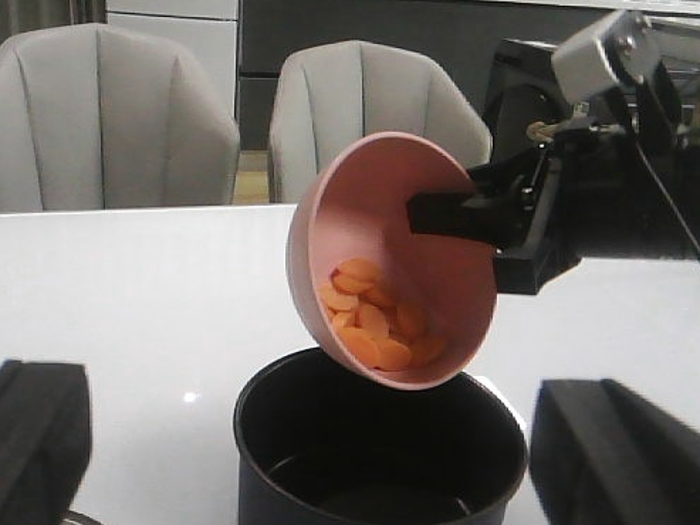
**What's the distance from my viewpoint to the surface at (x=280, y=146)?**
It's about 130.8cm away.

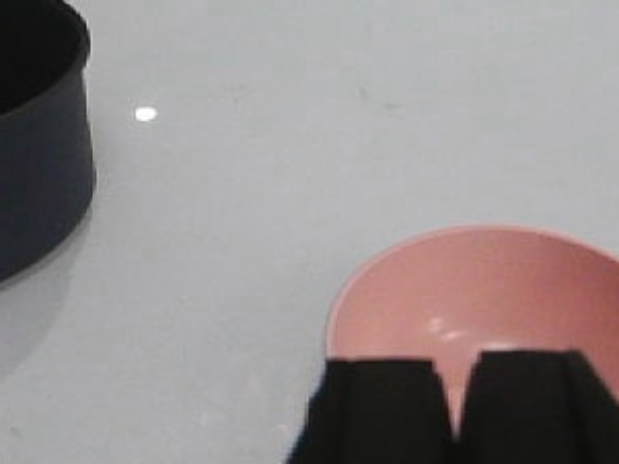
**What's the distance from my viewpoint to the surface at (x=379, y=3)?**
It's about 71.0cm away.

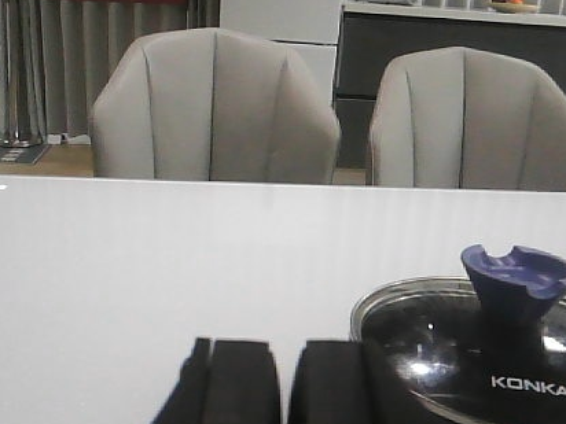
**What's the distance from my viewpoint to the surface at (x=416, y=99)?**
It's about 139.4cm away.

